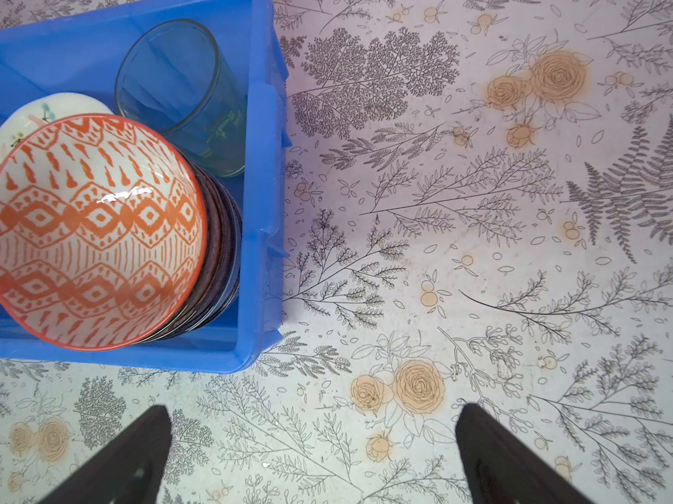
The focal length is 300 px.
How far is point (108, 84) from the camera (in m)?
0.290
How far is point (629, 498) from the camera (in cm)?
20.4
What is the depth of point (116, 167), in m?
0.191
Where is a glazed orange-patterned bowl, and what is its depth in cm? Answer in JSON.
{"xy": [93, 219], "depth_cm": 19.8}
